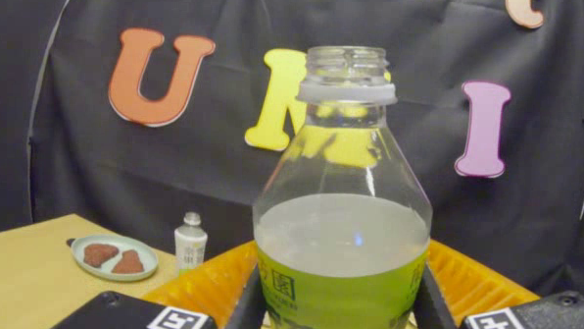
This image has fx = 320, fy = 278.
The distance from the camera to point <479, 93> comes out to 73 cm.
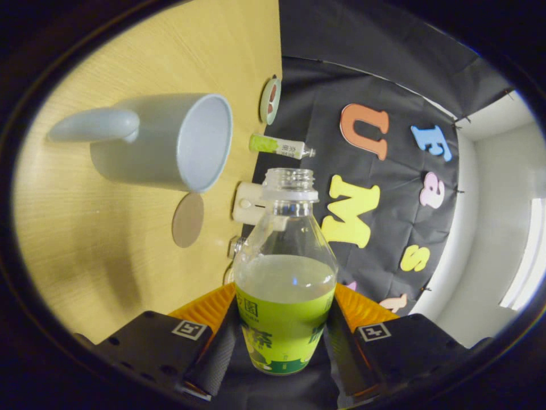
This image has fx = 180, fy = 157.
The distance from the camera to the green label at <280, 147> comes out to 54 cm.
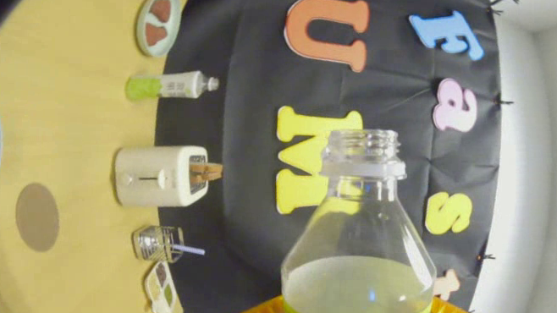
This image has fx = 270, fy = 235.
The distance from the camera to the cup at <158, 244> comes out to 56 cm.
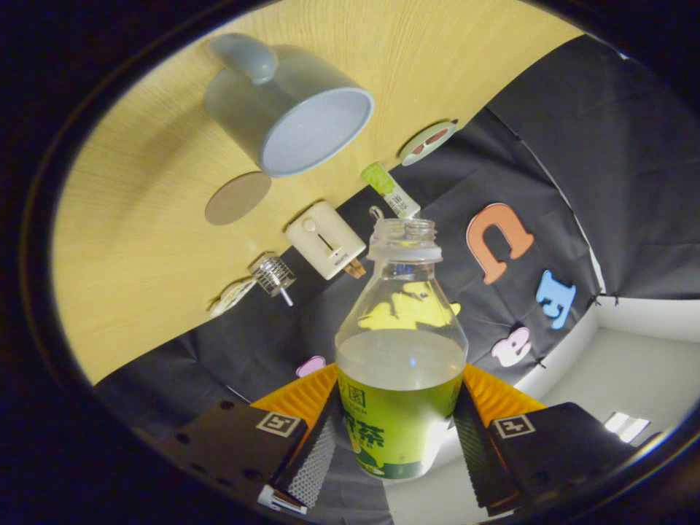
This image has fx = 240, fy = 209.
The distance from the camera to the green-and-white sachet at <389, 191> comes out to 54 cm.
